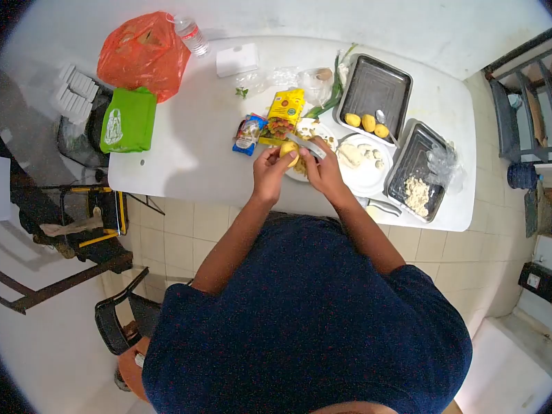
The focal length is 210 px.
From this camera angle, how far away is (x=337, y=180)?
1.469 feet

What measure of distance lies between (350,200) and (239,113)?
55.1cm

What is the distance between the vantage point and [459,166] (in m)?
0.602

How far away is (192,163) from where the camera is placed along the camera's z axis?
783 mm

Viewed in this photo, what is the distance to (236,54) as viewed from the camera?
691 mm

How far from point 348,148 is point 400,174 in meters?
0.228

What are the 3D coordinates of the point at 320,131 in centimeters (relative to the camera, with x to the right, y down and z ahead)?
(15.7, -27.2, 71.4)

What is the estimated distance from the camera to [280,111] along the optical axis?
2.258ft

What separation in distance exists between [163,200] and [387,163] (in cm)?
158.1

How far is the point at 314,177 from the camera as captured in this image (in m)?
0.438

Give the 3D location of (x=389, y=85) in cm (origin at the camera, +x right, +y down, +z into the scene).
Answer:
(45.1, -49.4, 66.0)

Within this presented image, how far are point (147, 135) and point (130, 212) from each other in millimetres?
1193

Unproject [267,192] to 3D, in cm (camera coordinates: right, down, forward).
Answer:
(-1.7, -3.0, 44.5)

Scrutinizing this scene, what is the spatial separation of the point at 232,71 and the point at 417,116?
2.511ft

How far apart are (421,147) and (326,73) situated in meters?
0.467

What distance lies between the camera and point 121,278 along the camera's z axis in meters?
1.632

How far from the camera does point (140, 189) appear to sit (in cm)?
83.0

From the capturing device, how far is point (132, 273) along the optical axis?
163.7cm
